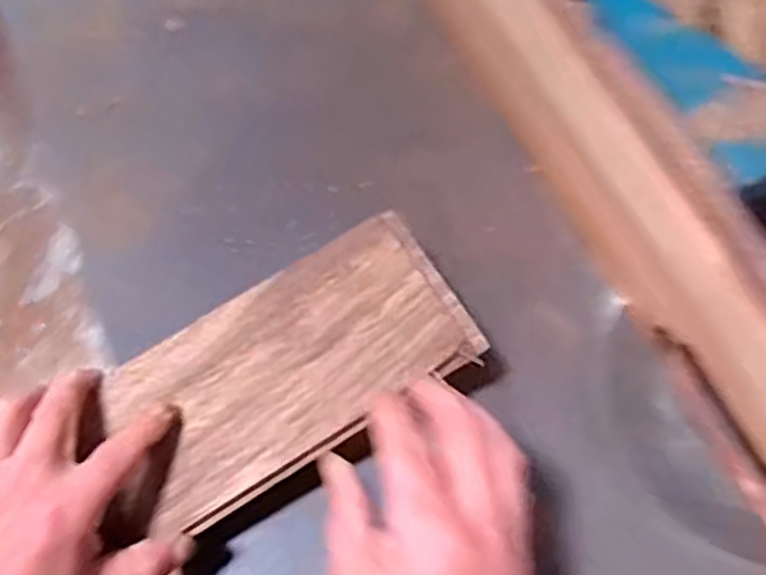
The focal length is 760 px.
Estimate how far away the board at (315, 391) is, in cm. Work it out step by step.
Endpoints: (149, 527), (479, 327)
True size ~ 21.9 cm
Apparent size = sqrt((479 - 149)**2 + (527 - 327)**2) = 386 px
Distance = focal length * true size / apparent size = 760 * 21.9 / 386 = 43.1 cm
